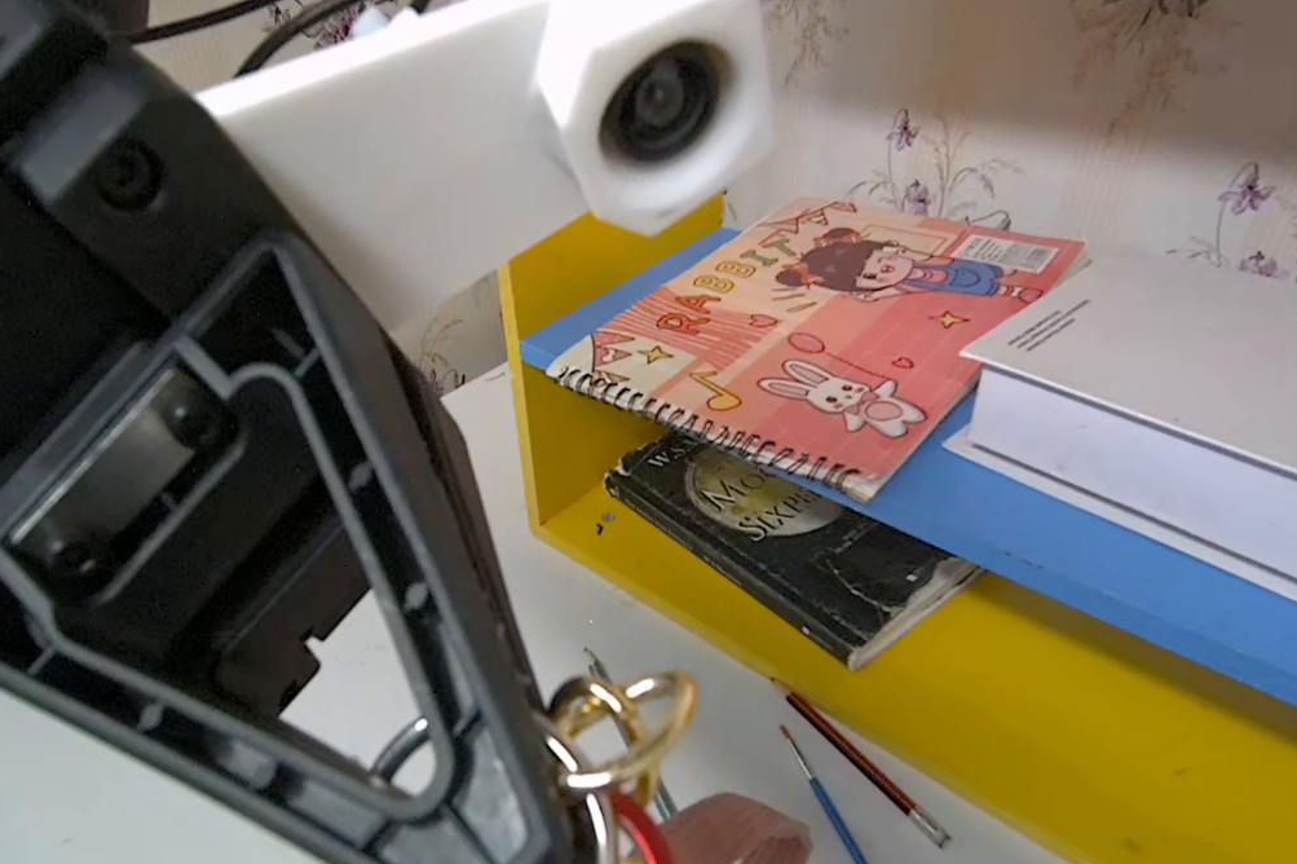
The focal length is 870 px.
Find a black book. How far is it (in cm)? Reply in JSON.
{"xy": [838, 571], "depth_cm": 51.2}
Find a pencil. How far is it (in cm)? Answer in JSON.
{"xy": [794, 700], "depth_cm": 47.9}
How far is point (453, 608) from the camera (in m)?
0.098
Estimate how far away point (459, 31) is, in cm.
12.1
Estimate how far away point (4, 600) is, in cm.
10.9
